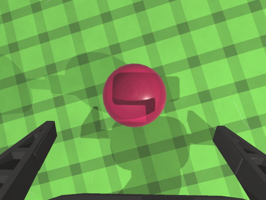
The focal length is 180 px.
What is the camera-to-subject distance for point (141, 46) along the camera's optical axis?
0.757ft

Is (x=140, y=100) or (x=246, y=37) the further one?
(x=246, y=37)

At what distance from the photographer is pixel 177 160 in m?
0.219

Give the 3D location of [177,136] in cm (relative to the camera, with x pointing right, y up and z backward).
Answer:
(5.3, -4.4, -22.1)

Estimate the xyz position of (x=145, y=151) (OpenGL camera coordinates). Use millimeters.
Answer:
(15, -63, -222)

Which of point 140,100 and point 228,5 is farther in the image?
point 228,5

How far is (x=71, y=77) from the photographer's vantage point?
0.767 ft

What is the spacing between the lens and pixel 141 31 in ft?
0.761

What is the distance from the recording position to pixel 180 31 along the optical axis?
0.229 meters

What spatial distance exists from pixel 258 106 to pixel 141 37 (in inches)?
6.38

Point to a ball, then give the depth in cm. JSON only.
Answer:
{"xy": [134, 95], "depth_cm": 16.0}

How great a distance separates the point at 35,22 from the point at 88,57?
0.291ft

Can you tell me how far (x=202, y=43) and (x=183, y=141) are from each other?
12.1 centimetres

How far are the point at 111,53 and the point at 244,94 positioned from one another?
0.550ft

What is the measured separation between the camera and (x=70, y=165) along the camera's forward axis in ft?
0.743

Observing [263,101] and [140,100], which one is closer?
[140,100]

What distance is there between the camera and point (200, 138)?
21.9 centimetres

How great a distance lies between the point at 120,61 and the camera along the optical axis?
231 millimetres
